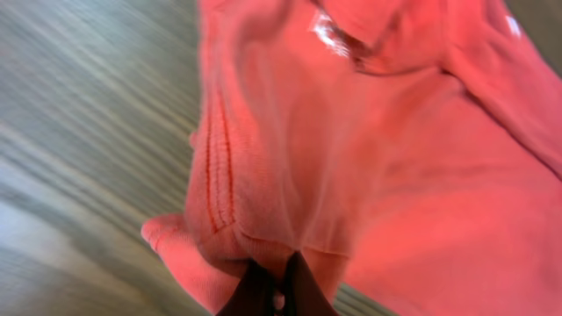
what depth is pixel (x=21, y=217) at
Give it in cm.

about 18.7cm

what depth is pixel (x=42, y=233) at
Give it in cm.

about 19.1cm

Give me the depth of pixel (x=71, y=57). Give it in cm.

about 18.6cm

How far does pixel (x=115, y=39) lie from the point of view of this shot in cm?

about 19.3cm

